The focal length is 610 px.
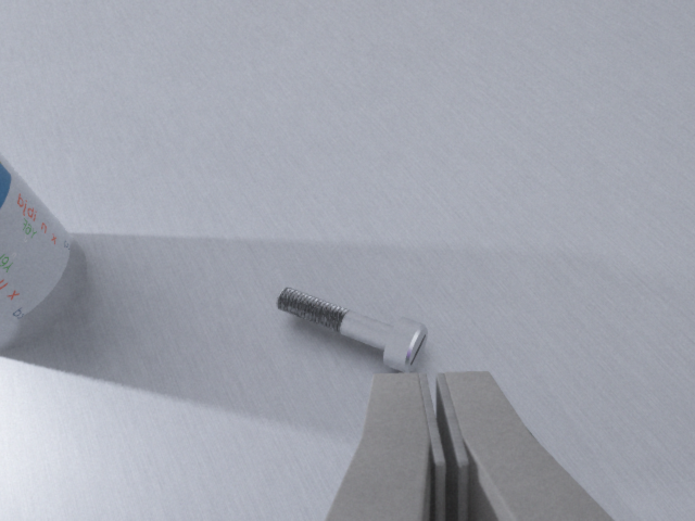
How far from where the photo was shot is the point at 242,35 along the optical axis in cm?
37.2

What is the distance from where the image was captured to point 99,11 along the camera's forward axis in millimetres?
415

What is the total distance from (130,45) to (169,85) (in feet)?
0.19

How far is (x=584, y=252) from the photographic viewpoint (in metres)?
0.24

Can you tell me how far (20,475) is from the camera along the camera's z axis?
0.751ft

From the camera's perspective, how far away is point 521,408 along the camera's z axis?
0.698 feet

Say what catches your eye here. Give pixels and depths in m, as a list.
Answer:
- bolt (390,339): 0.216 m

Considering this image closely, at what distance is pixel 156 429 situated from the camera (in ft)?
0.76

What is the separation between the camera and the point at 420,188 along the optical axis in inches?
10.97

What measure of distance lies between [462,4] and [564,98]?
0.322 ft

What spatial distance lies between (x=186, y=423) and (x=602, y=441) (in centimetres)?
14.7

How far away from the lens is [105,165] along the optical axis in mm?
323

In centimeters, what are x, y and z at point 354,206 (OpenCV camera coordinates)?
(0.3, -2.4, 27.9)

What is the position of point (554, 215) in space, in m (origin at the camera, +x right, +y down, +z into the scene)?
(0.088, -0.019, 0.258)

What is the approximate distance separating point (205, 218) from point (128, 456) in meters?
0.11
